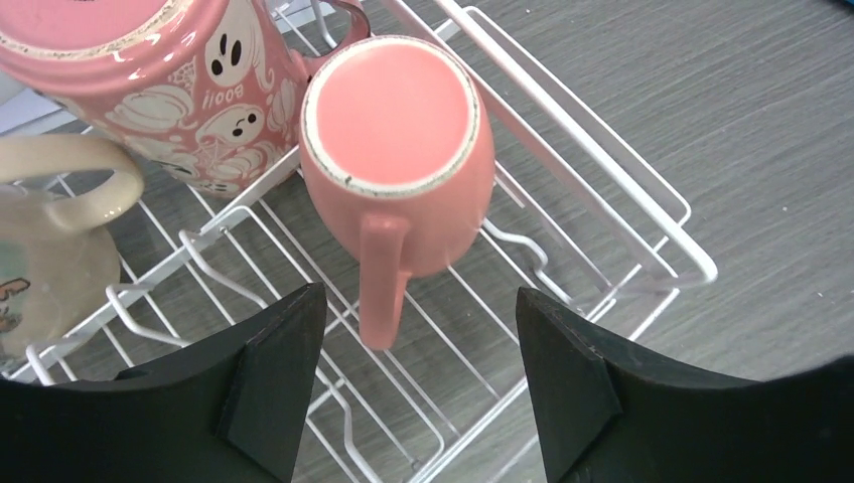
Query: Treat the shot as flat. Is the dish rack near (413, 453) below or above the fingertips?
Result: Below.
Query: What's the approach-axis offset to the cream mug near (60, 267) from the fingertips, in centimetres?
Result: About 3.3 cm.
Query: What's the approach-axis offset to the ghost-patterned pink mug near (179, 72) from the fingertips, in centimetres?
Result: About 5.0 cm.
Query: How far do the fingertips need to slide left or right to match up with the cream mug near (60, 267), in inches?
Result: Left by 6.3 in.
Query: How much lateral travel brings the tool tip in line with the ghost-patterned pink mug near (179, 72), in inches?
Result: Left by 3.0 in.
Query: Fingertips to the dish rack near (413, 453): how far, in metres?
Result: About 0.150 m.
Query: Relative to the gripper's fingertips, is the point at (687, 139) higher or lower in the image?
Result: Higher.
